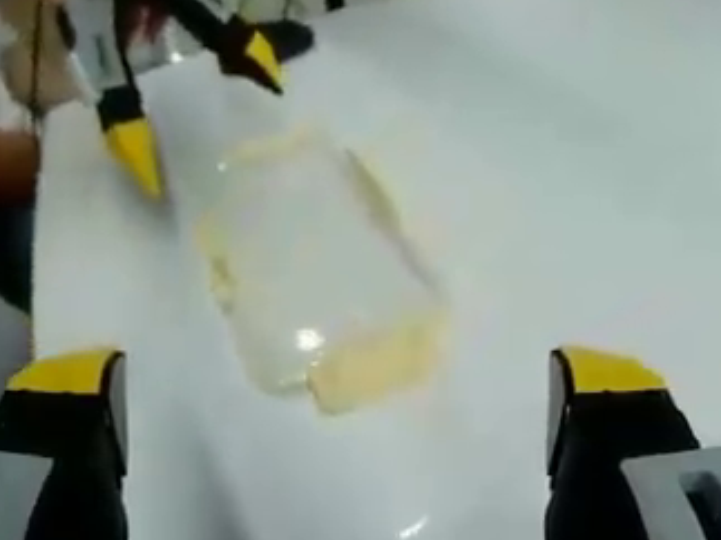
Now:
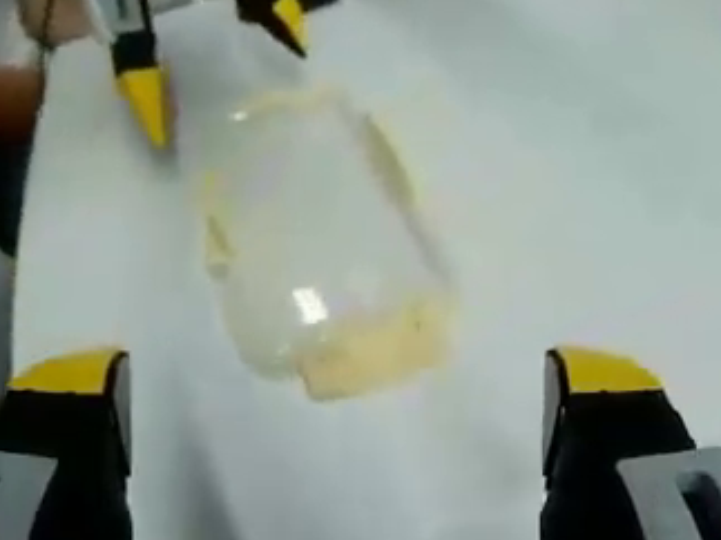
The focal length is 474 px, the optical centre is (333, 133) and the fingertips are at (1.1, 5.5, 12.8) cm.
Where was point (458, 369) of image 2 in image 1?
[455, 378]
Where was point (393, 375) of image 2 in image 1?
[395, 388]
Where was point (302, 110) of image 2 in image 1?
[287, 152]
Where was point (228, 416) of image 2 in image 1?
[242, 436]
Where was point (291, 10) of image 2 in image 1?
[264, 52]
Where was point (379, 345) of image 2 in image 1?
[379, 360]
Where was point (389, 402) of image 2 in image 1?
[391, 412]
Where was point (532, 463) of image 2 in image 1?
[534, 463]
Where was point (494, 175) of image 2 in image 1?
[474, 196]
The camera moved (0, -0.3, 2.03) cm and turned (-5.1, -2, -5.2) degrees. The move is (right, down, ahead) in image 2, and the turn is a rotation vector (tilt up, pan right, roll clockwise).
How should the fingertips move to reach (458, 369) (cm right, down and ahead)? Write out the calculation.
Match in image 1: (455, 378)
Lens distortion: too large to triangulate
Depth ≈ 18.5 cm
Right of the camera ≈ 5.5 cm
Down from the camera ≈ 10.4 cm
Offset = (right, down, depth) − fingertips = (5.5, 10.4, 18.5) − (1.1, 5.5, 12.8) = (4.4, 4.9, 5.7) cm
Is that point where the fingertips would close? no
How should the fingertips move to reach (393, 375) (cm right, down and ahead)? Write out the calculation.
Match in image 1: (395, 388)
Lens distortion: too large to triangulate
Depth ≈ 18.5 cm
Right of the camera ≈ 2.6 cm
Down from the camera ≈ 10.5 cm
Offset = (right, down, depth) − fingertips = (2.6, 10.5, 18.5) − (1.1, 5.5, 12.8) = (1.5, 5.0, 5.7) cm
Is that point where the fingertips would close? no
